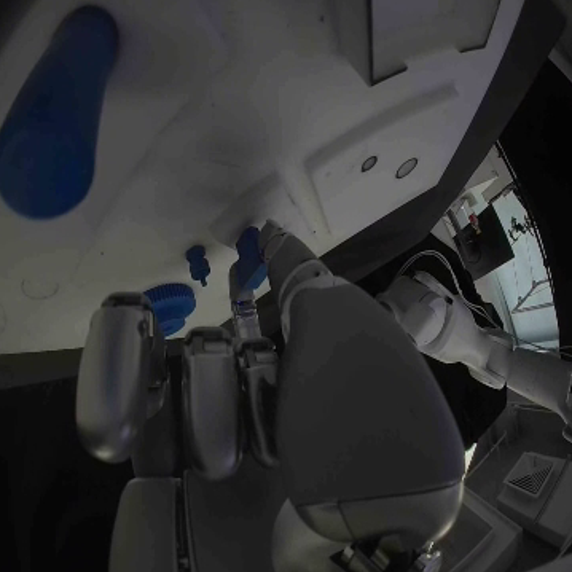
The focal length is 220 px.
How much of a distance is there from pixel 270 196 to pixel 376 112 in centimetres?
7.4

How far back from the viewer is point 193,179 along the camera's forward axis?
0.310 feet

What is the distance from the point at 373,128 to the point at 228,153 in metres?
0.085

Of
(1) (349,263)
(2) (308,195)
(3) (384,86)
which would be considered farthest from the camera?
(1) (349,263)

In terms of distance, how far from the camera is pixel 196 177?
0.095 m

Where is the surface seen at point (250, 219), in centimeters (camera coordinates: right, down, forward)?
(-2.2, -3.4, 13.3)

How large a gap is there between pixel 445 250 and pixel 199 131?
1.695m

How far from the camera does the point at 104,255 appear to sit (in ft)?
0.311

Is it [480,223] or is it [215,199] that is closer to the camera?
[215,199]

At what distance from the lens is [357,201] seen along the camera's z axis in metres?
0.180

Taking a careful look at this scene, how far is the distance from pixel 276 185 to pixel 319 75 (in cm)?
5.5

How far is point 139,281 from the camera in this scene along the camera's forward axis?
133 millimetres

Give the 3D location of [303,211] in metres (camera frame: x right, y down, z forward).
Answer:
(0.014, -0.048, 0.167)

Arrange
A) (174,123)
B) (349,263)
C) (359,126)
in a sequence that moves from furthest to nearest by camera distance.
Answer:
(349,263) → (359,126) → (174,123)

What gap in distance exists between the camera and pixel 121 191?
7.6 centimetres

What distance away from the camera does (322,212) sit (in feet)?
0.600

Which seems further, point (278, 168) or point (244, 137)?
point (278, 168)

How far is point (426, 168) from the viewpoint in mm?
175

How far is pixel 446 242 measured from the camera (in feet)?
4.358

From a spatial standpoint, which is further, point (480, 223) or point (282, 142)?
point (480, 223)

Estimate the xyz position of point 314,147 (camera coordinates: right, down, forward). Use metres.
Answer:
(0.016, -0.063, 0.113)

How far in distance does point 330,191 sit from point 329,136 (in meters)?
0.041
